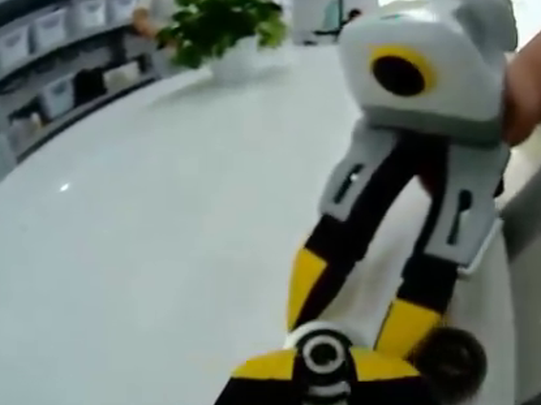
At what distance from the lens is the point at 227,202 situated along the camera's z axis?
264 mm

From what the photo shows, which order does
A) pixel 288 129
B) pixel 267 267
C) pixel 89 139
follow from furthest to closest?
pixel 89 139 > pixel 288 129 > pixel 267 267

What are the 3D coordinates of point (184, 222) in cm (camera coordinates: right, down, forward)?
(-8.0, 1.7, 25.0)

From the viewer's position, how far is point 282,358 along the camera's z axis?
96 millimetres

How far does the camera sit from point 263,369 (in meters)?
0.085

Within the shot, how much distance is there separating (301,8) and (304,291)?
452.2cm

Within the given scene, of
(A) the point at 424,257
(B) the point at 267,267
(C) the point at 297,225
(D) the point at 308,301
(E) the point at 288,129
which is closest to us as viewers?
(A) the point at 424,257

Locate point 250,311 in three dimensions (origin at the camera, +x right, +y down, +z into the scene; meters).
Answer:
(-0.014, 0.068, 0.165)

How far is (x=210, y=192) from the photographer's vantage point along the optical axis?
28.4 cm

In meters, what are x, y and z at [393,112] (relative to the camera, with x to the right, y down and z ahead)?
(0.058, -0.045, 0.121)

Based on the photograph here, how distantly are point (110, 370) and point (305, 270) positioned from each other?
0.488ft

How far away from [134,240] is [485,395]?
29.5 cm

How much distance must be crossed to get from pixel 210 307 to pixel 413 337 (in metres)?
0.126

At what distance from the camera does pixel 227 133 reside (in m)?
0.412

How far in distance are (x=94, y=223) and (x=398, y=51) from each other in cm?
32.5

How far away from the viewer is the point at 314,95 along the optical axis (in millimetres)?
534

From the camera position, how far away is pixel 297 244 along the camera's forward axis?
0.678ft

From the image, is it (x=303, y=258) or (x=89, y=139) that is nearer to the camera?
(x=303, y=258)

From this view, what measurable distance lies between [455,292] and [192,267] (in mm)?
191

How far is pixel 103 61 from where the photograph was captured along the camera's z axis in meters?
1.852

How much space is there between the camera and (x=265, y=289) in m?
0.178

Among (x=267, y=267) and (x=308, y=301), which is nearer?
(x=308, y=301)

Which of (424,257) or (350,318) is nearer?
(424,257)
